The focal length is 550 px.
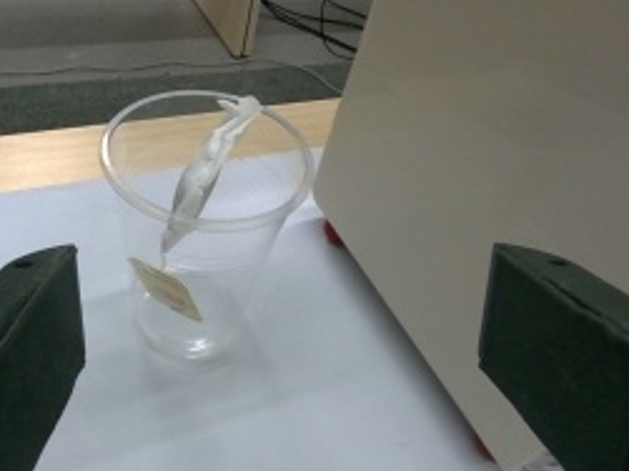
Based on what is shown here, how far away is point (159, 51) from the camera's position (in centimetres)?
160.8

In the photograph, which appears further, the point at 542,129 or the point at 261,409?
the point at 261,409

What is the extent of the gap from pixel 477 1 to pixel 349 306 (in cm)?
14.7

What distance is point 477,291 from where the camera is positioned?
0.671 ft

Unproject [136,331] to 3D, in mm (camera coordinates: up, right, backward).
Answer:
(-42, -77, -227)

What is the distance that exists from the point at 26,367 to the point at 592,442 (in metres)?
0.080

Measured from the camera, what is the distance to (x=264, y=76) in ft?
5.366

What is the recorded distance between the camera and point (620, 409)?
7.6cm

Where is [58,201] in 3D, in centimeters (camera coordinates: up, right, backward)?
(1.8, -13.3, -26.9)

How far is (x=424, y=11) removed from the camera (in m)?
0.196

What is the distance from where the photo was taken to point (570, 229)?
170 mm

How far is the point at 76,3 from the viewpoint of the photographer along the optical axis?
169.5 centimetres

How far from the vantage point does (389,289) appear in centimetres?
24.8

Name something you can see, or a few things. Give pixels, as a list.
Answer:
- clear plastic cup (201,229)

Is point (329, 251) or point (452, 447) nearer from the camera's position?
point (452, 447)

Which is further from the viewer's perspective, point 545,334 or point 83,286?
point 83,286

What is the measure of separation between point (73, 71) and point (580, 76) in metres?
1.535

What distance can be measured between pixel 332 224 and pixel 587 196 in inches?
5.17
